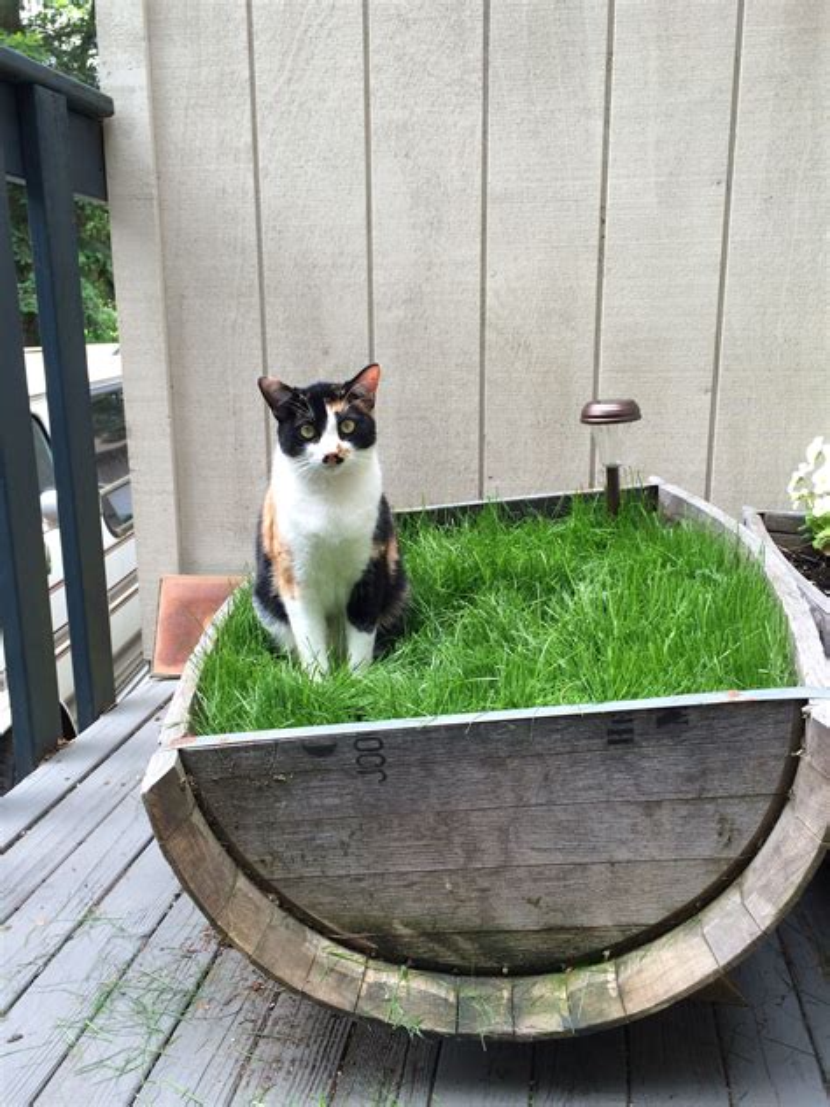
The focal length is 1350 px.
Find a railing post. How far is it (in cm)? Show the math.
Position in the image: (65, 391)
Endpoints: (39, 86), (97, 717)
Size in pixels = sqrt((97 - 39)^2 + (717 - 86)^2) = 634 px
True size: about 88.0 cm
Distance from the camera = focal length * true size / size in pixels = 1350 * 88.0 / 634 = 187.4 cm
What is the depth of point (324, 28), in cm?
192.4
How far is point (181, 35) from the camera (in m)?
1.941
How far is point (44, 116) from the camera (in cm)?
174.9
